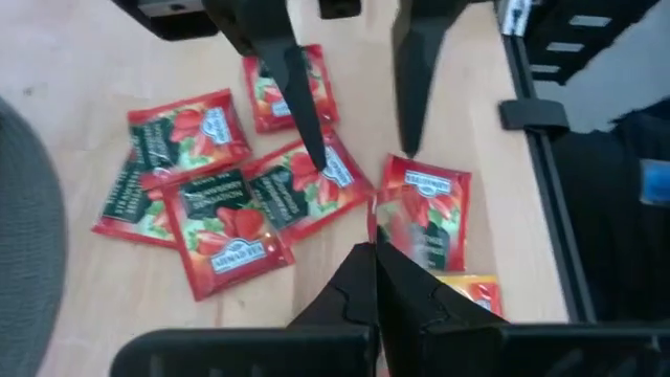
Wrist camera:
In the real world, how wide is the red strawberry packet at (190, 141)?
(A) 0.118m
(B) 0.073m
(B)
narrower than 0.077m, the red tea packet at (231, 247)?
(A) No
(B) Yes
(B)
